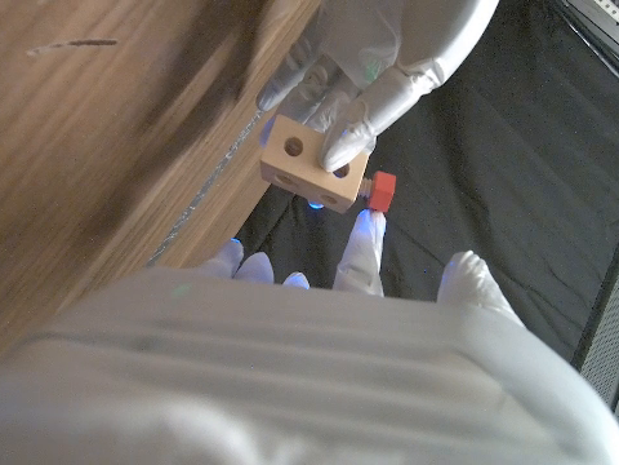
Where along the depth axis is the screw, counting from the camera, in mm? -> 173 mm
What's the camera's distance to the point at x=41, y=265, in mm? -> 175 mm
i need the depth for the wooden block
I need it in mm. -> 177 mm
